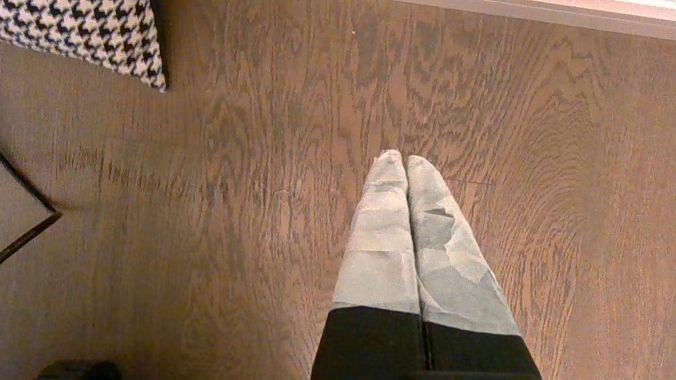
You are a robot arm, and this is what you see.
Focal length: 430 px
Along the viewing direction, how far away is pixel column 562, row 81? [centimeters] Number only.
56.1

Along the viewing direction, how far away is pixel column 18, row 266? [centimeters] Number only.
61.0

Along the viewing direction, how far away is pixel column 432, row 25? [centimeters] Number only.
55.8

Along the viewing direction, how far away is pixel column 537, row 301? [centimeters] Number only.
59.7

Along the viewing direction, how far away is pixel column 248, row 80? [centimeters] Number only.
57.5

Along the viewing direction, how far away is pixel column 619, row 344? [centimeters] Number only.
59.8

